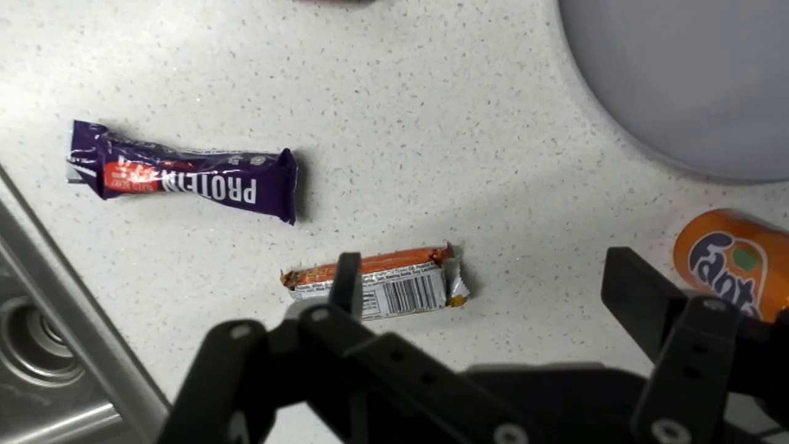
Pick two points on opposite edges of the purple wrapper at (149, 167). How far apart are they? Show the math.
Physical size ≈ 14.2 cm
Endpoints: (68, 156), (295, 187)
Apparent size = sqrt((295 - 68)^2 + (187 - 156)^2) = 229 px
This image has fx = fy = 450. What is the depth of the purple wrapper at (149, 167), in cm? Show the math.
Distance = focal length * physical size / apparent size = 450 * 14.2 / 229 = 27.9 cm
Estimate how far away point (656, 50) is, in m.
0.261
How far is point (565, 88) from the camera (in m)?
0.270
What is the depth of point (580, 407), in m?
0.087
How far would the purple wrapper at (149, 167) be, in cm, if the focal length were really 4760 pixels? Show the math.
Distance = focal length * physical size / apparent size = 4760 * 14.2 / 229 = 295.2 cm
